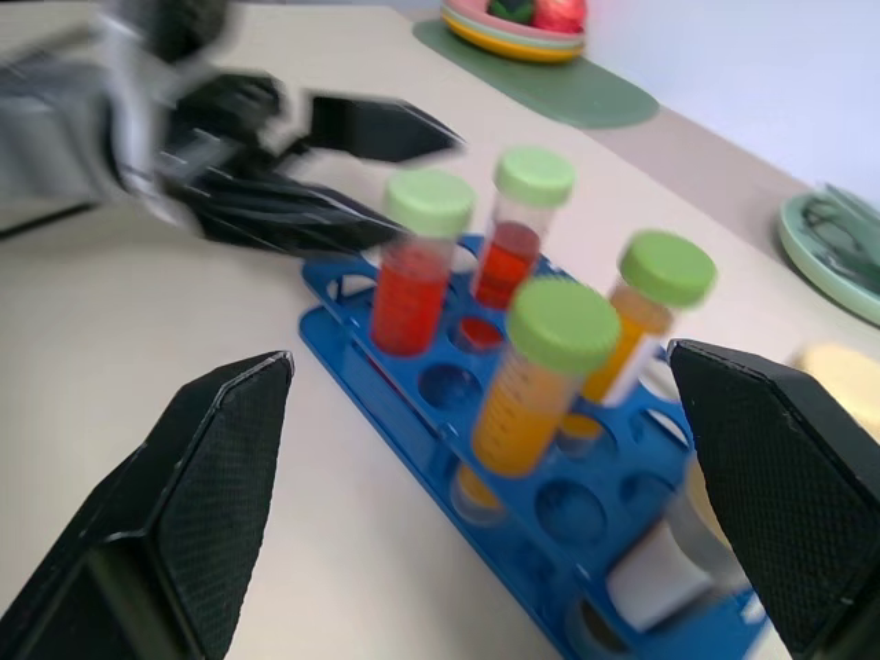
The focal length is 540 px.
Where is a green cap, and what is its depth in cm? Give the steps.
Position in the image: (564, 326)
Opposite edges: (512, 304), (613, 346)
Size in pixels = √((613 − 512)² + (346 − 304)²) = 109 px
Real size ≈ 3.1 cm
Distance from the camera = focal length × real size / size in pixels = 540 × 3.1 / 109 = 15.4 cm
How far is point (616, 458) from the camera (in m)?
0.224
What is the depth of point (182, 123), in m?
0.214
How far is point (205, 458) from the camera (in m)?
0.066
